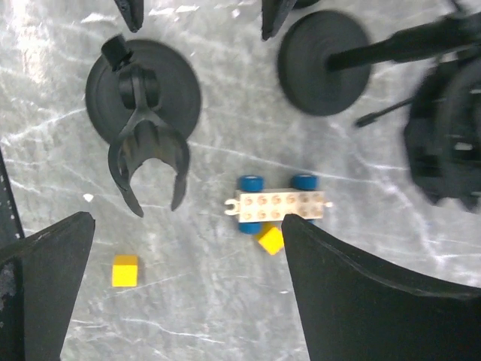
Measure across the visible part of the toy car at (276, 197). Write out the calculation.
Physical size ≈ 10.5 cm
Edge pixels: (226, 210), (316, 188)
Size in pixels = √((316 - 226)² + (210 - 188)²) = 93 px
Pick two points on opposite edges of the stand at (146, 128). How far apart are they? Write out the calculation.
Physical size ≈ 10.1 cm
Edge pixels: (90, 118), (188, 136)
Size in pixels = √((188 - 90)² + (136 - 118)²) = 100 px
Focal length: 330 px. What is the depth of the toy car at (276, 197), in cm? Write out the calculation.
Depth = focal length × physical size / size in pixels = 330 × 10.5 / 93 = 37.3 cm
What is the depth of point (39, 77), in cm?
31.4
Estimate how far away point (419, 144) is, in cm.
18.9
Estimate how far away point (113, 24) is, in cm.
31.5
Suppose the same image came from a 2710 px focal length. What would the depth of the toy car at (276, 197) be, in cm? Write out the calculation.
Depth = focal length × physical size / size in pixels = 2710 × 10.5 / 93 = 306.0 cm
